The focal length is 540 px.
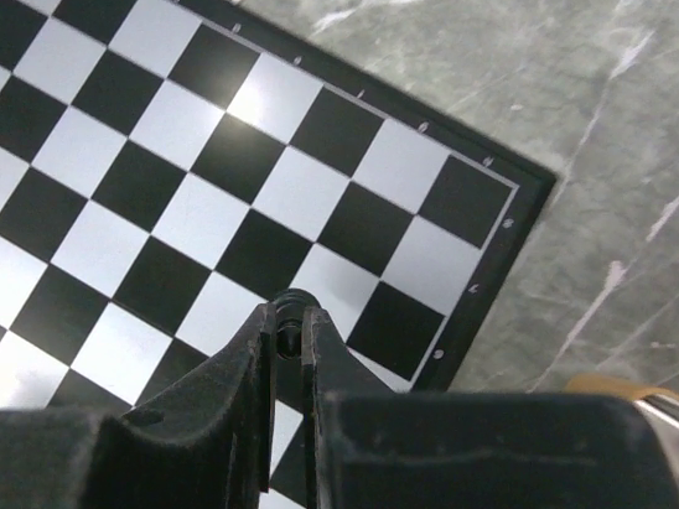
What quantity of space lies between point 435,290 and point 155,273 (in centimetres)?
11.9

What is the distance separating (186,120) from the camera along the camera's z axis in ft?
0.770

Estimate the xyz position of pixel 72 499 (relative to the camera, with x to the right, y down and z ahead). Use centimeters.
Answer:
(-1.5, 1.4, 3.0)

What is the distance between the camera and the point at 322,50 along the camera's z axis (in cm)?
24.2

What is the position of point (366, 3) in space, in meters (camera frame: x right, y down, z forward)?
(0.013, -0.123, 0.262)

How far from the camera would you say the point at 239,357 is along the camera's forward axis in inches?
3.90

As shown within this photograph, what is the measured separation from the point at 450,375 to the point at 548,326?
0.055 meters

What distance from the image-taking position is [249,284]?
22.7cm

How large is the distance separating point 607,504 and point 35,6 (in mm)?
291

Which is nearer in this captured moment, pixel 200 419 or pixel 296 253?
pixel 200 419

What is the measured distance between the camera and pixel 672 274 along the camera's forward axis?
0.251 meters

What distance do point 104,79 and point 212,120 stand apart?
0.175 ft

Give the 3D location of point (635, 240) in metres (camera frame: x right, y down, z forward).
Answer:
(0.135, -0.006, 0.252)

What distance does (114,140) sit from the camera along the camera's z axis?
23.3 centimetres

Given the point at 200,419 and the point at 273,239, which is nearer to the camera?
the point at 200,419

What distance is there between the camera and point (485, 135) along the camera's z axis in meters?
0.240

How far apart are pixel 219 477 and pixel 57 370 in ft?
0.655

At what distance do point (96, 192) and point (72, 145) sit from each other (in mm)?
24

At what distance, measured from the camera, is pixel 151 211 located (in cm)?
22.9

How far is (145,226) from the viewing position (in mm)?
228
